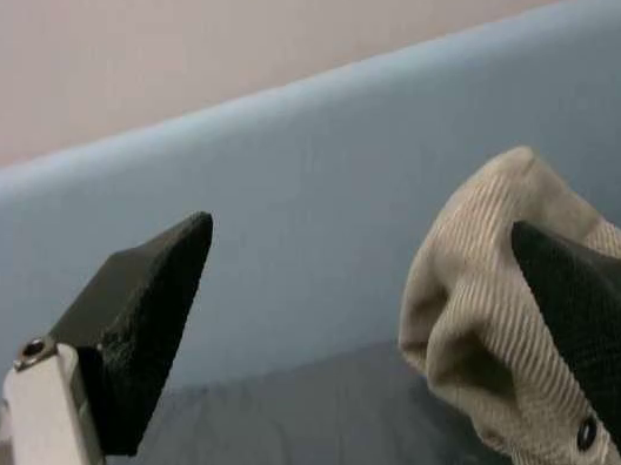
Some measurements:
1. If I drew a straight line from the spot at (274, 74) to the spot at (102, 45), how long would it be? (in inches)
12.9in
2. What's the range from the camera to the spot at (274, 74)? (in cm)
76.9cm
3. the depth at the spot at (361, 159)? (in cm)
56.4cm
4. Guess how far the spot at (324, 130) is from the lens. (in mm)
567mm
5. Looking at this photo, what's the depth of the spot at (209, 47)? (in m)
0.756m
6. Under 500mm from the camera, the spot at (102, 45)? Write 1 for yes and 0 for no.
0
